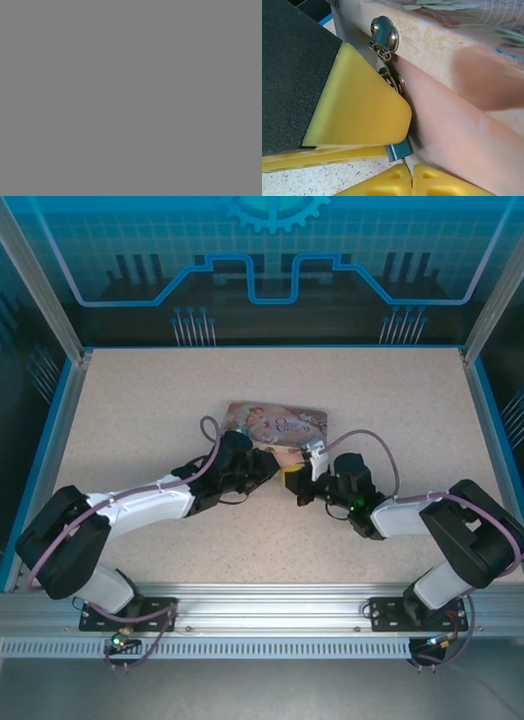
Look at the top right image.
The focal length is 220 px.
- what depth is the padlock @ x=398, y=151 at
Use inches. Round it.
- Maybe 3 inches.
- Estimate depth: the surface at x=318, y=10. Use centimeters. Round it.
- Its depth is about 65 centimeters.
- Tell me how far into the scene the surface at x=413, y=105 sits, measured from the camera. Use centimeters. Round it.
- Its depth is about 9 centimeters.
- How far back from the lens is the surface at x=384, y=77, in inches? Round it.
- About 4 inches.
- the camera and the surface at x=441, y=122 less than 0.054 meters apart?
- No.
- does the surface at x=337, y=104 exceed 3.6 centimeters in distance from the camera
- Yes.
